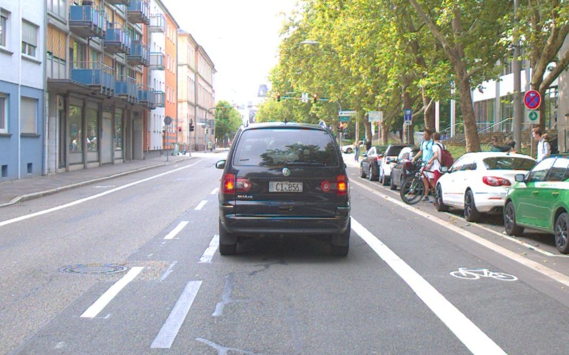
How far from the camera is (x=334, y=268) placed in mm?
10402

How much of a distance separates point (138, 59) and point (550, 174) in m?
44.3

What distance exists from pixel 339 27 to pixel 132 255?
47.9m

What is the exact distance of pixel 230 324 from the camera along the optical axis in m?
7.15

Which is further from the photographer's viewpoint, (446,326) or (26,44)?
(26,44)

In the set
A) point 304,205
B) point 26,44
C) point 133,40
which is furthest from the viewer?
point 133,40

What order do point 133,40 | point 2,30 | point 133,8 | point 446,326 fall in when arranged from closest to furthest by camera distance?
1. point 446,326
2. point 2,30
3. point 133,8
4. point 133,40

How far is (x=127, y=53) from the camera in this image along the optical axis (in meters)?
50.6

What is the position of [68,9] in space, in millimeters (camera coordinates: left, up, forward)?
(9905, 7355, 39077)

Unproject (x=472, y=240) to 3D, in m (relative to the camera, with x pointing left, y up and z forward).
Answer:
(-3.06, -0.98, 14.07)

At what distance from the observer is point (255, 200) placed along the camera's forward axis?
1051 centimetres

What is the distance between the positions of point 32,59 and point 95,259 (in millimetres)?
23592

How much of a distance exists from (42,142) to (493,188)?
881 inches

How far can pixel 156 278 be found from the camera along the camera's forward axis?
9.59 m

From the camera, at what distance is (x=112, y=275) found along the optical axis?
955 centimetres

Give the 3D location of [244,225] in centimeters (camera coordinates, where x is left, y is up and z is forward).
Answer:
(49, -55, 1044)

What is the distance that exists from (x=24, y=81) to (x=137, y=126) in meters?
31.2

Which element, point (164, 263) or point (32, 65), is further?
point (32, 65)

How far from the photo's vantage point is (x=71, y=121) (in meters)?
43.0

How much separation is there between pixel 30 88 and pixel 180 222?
62.1 ft

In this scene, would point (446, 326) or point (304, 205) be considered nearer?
point (446, 326)

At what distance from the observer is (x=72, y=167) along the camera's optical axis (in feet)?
132

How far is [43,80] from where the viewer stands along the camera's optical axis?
34481mm
